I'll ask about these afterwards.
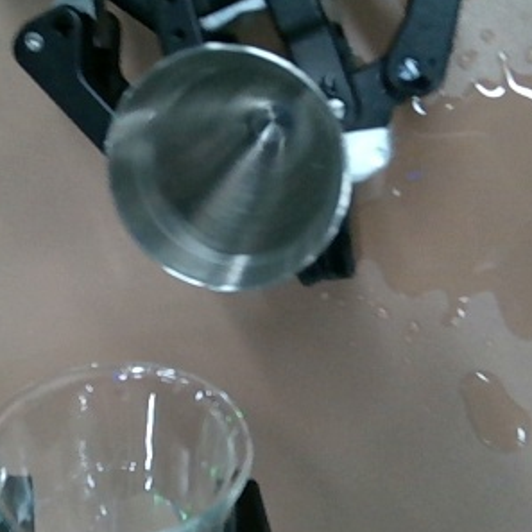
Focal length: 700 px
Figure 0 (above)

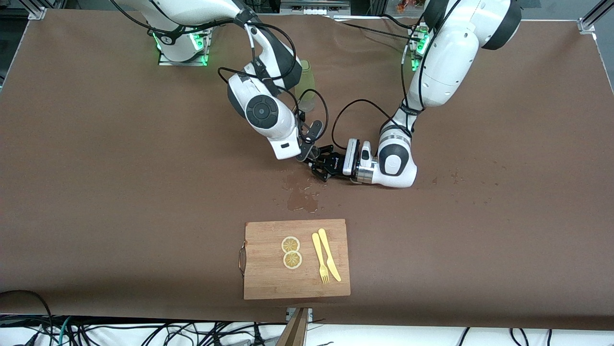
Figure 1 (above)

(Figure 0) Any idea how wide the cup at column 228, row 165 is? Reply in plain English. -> I'd estimate 5.2 cm.
